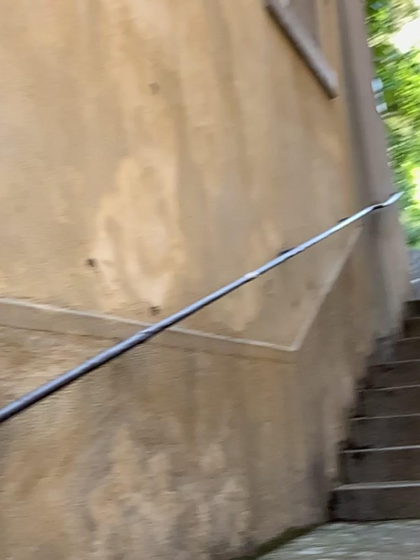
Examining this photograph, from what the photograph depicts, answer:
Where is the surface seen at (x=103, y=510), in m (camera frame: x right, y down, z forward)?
(-0.26, 0.56, 2.14)

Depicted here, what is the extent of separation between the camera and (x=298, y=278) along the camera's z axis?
163 inches

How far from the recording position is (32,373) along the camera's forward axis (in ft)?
6.42

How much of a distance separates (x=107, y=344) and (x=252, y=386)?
116 centimetres

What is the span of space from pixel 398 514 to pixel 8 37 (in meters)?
2.59

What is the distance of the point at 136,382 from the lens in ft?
7.97

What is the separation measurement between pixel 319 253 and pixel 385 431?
0.96 metres

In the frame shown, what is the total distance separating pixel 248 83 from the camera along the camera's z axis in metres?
4.01

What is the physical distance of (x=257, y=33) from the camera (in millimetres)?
4273

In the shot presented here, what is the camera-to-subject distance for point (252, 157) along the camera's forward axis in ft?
12.8

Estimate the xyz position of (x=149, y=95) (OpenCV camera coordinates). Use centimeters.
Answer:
(-20, -60, 290)

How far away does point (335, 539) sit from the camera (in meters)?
3.08

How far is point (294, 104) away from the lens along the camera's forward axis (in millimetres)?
4762

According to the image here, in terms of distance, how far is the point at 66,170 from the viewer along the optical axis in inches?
90.1

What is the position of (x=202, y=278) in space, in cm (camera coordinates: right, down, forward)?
(-2, -1, 311)
